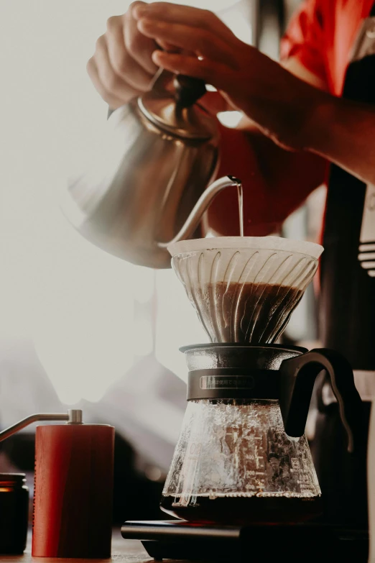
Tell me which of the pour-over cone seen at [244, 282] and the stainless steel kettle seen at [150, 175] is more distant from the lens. The stainless steel kettle is further.
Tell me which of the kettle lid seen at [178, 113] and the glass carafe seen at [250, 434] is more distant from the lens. The kettle lid is further.
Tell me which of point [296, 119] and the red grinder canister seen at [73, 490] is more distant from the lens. Point [296, 119] is further.
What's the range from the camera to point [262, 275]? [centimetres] Roughly 76.5 cm.
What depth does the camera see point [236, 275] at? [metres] 0.764 m or so.
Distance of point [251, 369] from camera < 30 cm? Nope.
